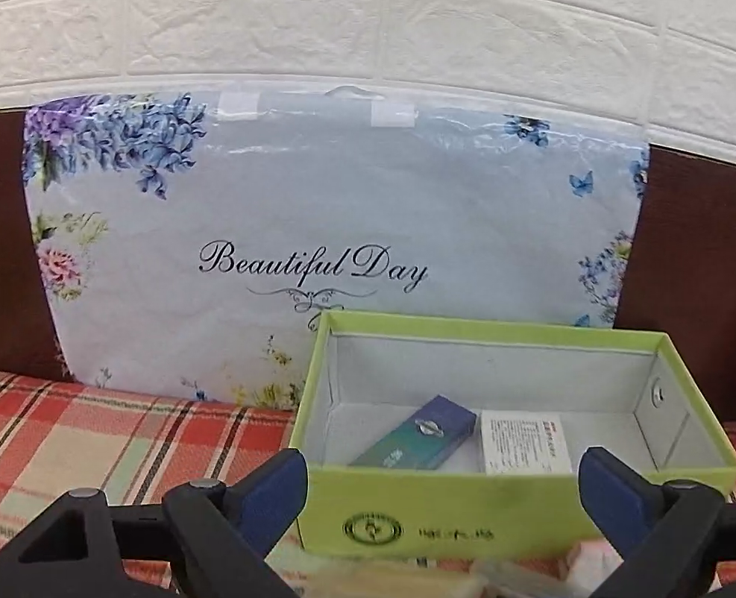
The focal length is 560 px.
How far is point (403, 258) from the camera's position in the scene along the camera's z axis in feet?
1.324

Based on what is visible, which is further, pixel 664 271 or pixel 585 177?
pixel 664 271

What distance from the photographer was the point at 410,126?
1.183 ft

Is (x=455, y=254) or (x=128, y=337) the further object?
(x=128, y=337)

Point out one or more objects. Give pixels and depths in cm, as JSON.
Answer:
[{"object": "white printed medicine packet", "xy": [527, 443], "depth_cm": 39.8}, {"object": "floral bag", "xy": [330, 234], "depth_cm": 39.9}, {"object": "open lime-green cardboard box", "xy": [517, 506], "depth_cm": 29.3}, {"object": "checked cloth", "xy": [77, 435], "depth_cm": 41.2}, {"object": "blue-teal carton", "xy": [417, 432], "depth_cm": 40.6}]

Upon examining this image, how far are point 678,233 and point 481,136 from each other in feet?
0.574

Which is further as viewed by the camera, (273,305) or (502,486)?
(273,305)

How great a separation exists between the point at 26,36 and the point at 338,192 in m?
0.305

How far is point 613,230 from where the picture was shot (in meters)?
0.382

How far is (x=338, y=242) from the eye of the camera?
402 millimetres

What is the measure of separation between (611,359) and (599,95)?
0.697 feet

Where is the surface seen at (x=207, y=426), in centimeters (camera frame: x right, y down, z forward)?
(-13.4, 10.3, 43.5)

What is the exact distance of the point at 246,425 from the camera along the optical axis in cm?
44.2

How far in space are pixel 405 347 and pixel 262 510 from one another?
1.058 feet

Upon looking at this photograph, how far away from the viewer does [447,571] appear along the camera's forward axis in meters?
0.319

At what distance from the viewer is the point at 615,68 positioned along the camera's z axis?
0.349 metres

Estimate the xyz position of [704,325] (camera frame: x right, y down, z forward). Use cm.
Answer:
(28.7, 2.1, 41.3)

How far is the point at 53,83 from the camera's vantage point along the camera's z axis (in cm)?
37.7
